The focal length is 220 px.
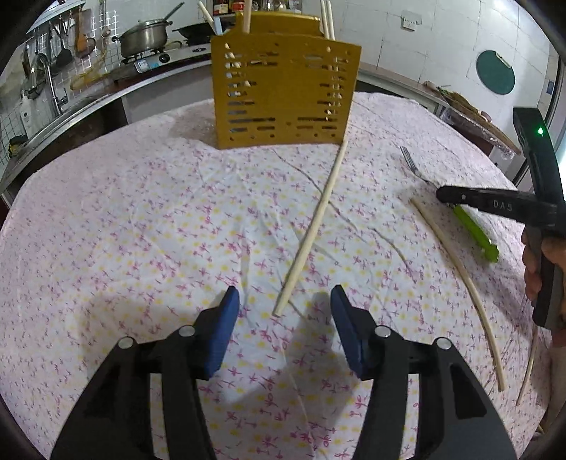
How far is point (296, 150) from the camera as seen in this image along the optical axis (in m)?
0.23

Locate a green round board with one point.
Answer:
[495,72]

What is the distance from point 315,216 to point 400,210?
8.8 centimetres

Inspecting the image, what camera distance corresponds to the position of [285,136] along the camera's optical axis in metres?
0.23

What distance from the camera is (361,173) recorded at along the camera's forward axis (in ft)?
0.71

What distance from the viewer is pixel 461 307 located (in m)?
0.12

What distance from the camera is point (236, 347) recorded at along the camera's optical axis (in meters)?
0.11

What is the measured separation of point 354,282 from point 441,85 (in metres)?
1.75

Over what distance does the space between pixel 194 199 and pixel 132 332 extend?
0.12 m

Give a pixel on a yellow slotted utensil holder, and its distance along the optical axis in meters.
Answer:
[283,92], 0.190 meters

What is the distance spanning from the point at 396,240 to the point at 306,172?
4.13 inches

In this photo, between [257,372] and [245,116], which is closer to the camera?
[257,372]

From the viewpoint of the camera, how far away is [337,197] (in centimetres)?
18.9

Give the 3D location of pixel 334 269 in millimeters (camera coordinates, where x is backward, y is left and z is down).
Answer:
(-143, -35, 25)

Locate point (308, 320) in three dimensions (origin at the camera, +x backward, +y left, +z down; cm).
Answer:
(-12.1, -1.5, 5.2)

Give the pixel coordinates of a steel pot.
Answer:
[145,35]

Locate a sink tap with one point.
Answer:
(49, 81)

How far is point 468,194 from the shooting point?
0.528ft

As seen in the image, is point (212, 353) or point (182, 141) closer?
point (212, 353)

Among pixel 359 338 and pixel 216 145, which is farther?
pixel 216 145

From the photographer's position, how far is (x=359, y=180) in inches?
8.14

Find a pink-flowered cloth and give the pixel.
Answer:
[141, 219]

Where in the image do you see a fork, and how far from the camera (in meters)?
(410,159), 0.251 meters
